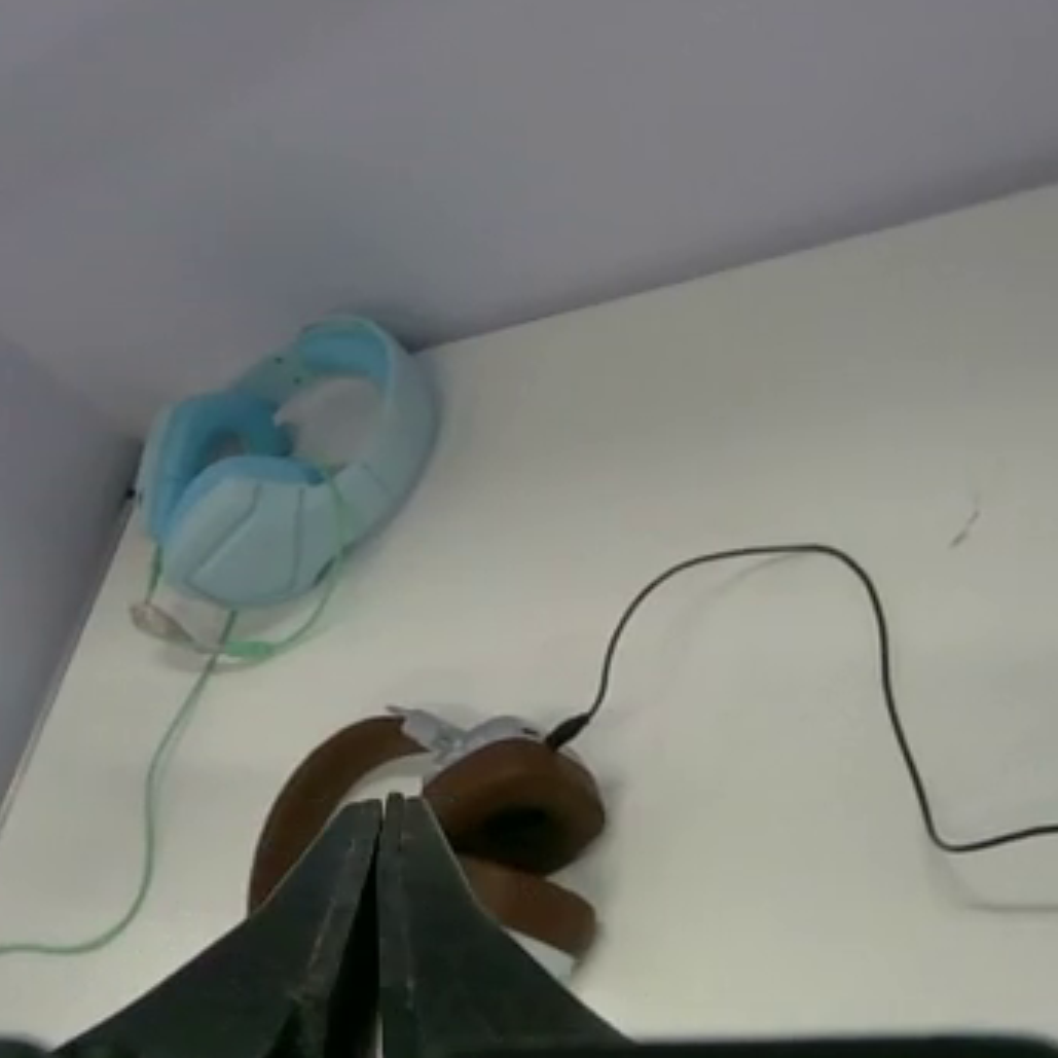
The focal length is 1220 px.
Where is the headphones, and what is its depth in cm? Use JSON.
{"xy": [254, 522], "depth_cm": 71.2}
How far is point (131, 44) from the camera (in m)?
0.657
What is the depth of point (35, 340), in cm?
96.3
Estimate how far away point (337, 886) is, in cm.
11.1
